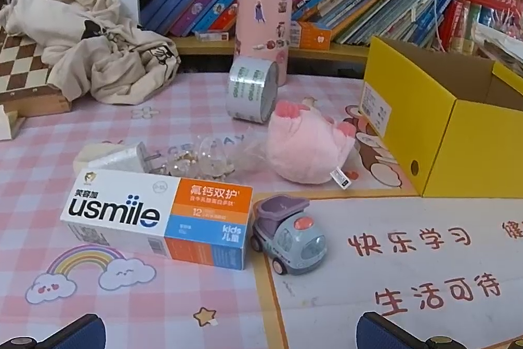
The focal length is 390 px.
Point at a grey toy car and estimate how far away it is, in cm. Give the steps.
Pixel: (289, 237)
Edges: (269, 198), (301, 273)
Size in the image = sqrt((301 - 269)**2 + (273 - 198)**2) = 82 px
Real size ~ 6.4 cm
Distance from the camera = focal length * real size / size in the image = 390 * 6.4 / 82 = 30.4 cm
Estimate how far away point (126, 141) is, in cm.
44.2
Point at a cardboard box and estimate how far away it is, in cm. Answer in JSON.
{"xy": [466, 127], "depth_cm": 32.6}
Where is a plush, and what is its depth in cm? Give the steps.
Pixel: (307, 144)
Edges: (268, 123), (342, 164)
Size in the image = sqrt((342 - 268)**2 + (164 - 123)**2) = 85 px
Real size ~ 7.9 cm
Distance from the camera = focal length * real size / size in the image = 390 * 7.9 / 85 = 36.2 cm
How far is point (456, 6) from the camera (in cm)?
62.7
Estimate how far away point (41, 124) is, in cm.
47.8
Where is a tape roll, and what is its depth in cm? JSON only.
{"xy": [252, 83], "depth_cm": 43.2}
